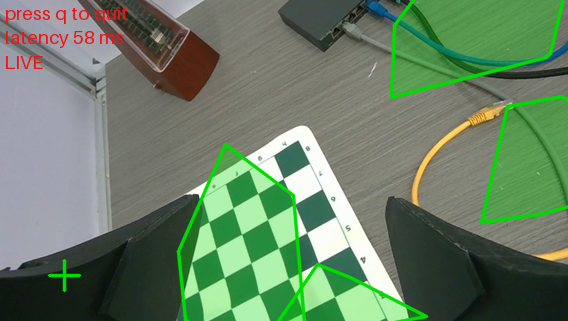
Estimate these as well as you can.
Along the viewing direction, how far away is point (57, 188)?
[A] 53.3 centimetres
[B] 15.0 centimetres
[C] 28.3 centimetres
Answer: [A]
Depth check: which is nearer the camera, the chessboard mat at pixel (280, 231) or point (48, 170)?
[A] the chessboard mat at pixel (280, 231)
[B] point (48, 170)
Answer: [A]
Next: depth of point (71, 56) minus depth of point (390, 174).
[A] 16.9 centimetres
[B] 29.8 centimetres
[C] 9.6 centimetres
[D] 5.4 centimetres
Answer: [B]
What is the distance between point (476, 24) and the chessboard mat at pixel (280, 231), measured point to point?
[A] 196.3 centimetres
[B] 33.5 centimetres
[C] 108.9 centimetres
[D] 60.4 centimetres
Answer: [B]
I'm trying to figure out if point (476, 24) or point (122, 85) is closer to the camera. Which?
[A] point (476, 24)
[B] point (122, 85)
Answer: [A]
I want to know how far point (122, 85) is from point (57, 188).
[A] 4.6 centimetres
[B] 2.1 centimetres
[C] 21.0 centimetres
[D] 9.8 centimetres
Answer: [C]
